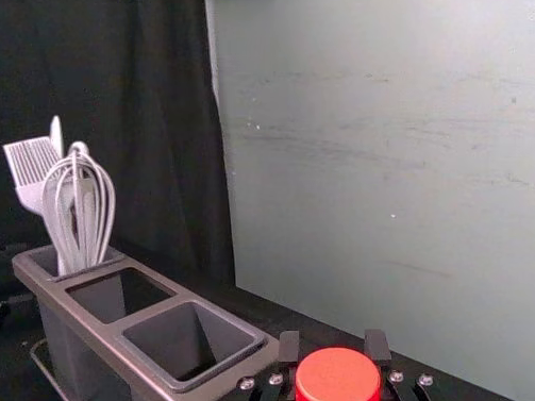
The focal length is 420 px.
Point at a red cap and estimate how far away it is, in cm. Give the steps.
Position in the image: (336, 379)
Endpoints: (296, 390), (379, 390)
Apparent size = 379 − 296 = 83 px
True size ≈ 2.4 cm
Depth = focal length × true size ÷ apparent size = 420 × 2.4 ÷ 83 = 12.1 cm
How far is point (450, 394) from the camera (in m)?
0.389
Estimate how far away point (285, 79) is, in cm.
83.0
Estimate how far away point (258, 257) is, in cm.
100.0
